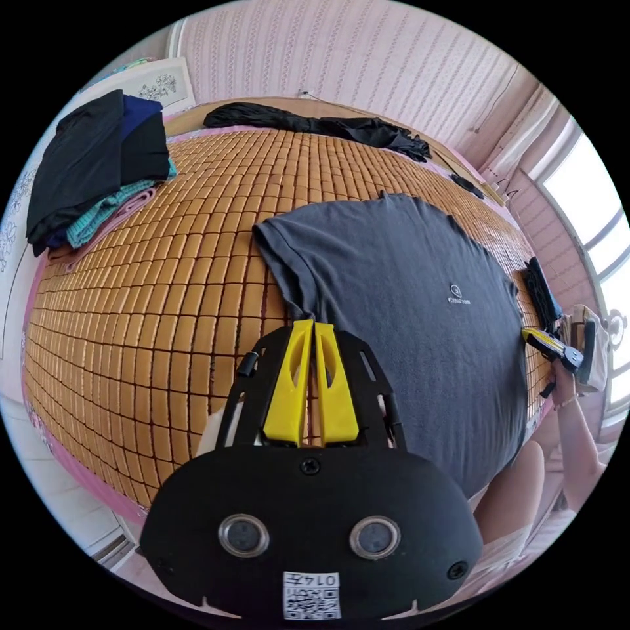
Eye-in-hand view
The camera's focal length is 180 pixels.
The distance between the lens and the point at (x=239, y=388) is 7 centimeters.
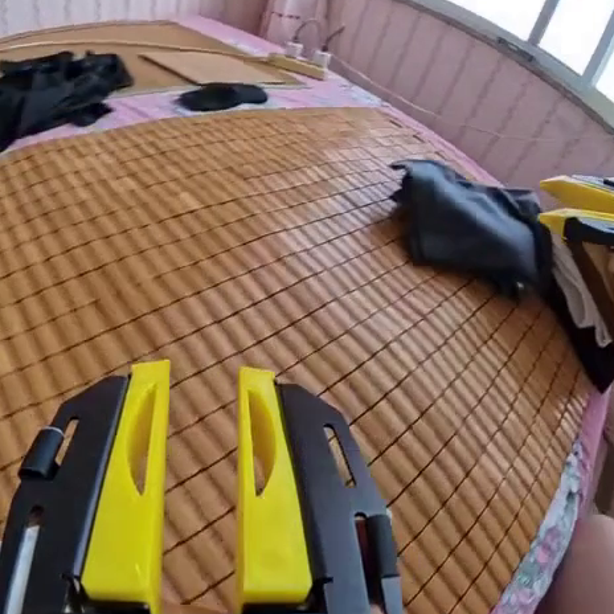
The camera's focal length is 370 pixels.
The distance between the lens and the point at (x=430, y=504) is 31 centimeters.
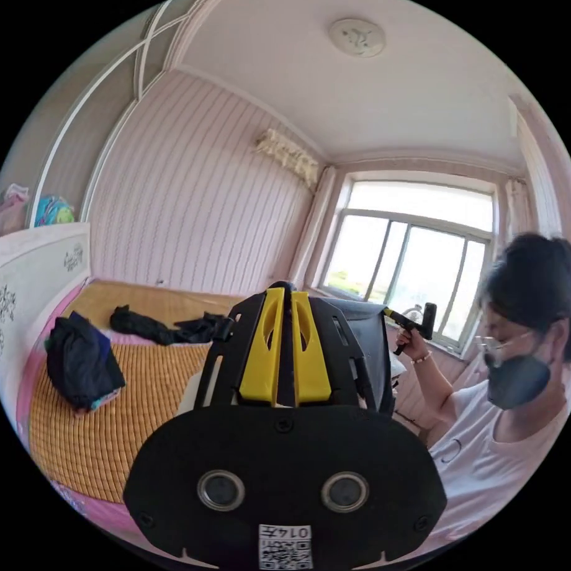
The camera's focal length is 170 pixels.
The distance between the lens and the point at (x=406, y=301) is 175 centimeters.
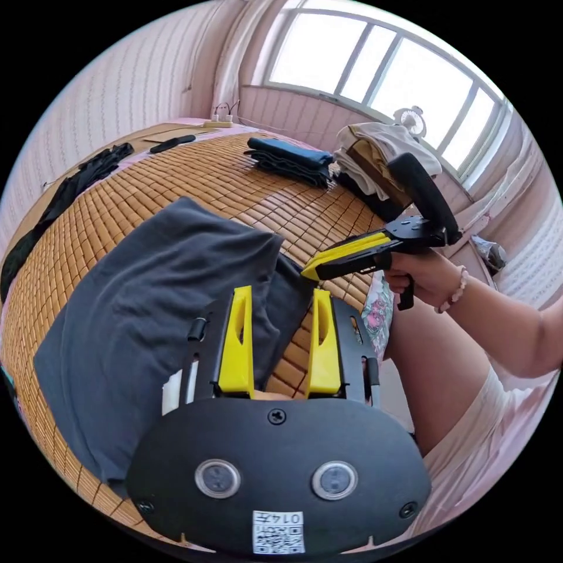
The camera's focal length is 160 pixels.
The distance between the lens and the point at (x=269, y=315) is 21 centimeters.
